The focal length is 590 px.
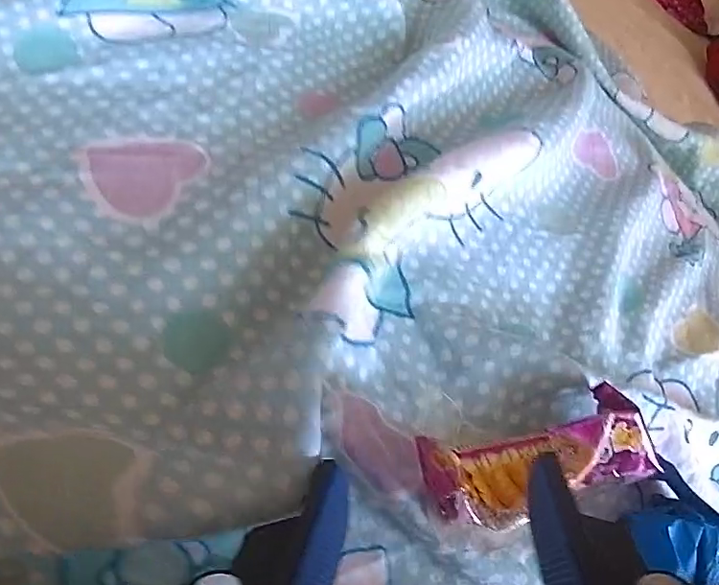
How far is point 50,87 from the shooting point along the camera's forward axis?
155mm

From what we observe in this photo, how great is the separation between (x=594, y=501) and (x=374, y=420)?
0.251 ft

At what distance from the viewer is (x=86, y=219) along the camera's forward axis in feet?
0.458

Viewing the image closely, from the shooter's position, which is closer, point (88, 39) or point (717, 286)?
point (88, 39)

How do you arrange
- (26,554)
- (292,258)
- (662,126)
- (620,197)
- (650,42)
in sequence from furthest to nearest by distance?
1. (650,42)
2. (662,126)
3. (620,197)
4. (292,258)
5. (26,554)

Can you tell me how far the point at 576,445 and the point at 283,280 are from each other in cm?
9.0

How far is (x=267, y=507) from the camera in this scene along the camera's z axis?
0.348ft

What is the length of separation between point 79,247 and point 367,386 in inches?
3.21

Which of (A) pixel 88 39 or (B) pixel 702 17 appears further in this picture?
(B) pixel 702 17

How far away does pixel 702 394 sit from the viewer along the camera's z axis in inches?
8.97

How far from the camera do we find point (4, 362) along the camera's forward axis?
11.0cm

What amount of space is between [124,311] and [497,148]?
135mm

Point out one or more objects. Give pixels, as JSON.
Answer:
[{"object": "pink-and-gold wrapper", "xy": [527, 466]}]

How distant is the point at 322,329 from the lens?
125 mm

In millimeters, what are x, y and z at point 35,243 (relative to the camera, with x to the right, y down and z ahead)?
(-80, -13, 129)

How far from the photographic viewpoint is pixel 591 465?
0.145 m

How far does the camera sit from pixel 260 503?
0.106 metres

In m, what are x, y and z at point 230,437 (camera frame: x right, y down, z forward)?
(-0.026, 0.028, 0.114)
